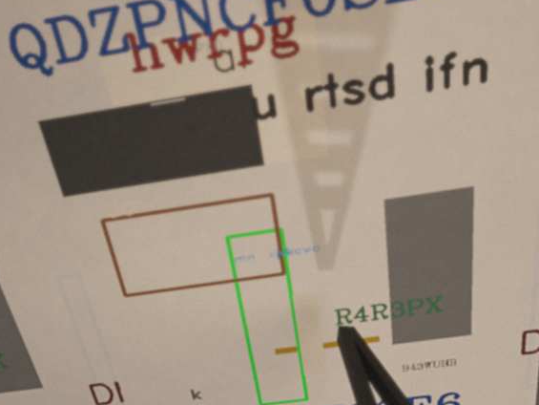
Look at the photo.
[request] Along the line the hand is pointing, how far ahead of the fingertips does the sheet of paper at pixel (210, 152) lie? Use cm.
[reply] Close to 1.4 cm.
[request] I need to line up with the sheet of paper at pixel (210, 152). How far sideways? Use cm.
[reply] It comes to 1.0 cm to the right.
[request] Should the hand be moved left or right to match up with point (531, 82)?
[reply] Easy: right.
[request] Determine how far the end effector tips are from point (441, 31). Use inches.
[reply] 3.5 in.
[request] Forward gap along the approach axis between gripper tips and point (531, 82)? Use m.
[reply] About 0.012 m.
